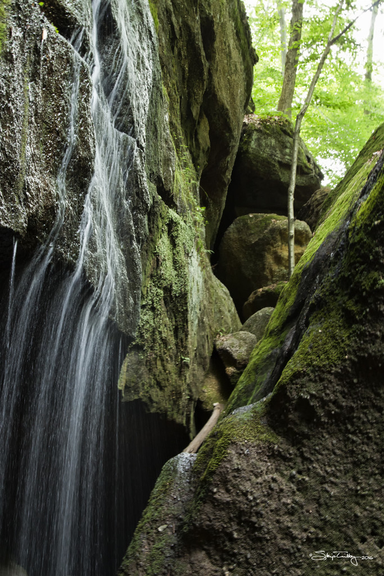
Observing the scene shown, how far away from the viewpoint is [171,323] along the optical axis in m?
6.82

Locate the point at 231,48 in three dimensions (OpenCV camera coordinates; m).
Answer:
(1.03, -6.20, 9.88)

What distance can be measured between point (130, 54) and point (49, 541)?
267 inches

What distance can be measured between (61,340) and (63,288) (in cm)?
78

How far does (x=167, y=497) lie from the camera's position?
10.7 ft

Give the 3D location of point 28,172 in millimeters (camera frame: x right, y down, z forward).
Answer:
(-1396, -989, 3271)

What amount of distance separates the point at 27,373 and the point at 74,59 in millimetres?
3415

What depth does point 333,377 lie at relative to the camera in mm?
2832

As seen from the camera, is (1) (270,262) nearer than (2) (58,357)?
No

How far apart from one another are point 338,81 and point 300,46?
13.0 ft

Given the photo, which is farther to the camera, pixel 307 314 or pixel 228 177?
pixel 228 177

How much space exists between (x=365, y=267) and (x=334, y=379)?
0.90 metres

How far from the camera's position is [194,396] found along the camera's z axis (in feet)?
24.2

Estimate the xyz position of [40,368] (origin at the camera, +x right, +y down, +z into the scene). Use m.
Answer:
(-1.79, 0.95, 4.50)

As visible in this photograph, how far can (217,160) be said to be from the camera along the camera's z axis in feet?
36.1

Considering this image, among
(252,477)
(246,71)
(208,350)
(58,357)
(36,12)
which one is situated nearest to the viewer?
(252,477)

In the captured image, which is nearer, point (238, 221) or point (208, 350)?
point (208, 350)

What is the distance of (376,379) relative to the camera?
2.71m

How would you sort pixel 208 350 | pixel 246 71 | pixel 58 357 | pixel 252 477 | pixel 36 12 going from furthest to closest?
pixel 246 71
pixel 208 350
pixel 58 357
pixel 36 12
pixel 252 477

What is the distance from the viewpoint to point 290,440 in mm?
2875

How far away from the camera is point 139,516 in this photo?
6.86 meters

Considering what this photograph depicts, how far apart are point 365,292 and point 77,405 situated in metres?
3.83

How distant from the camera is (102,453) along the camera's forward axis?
6.04 meters
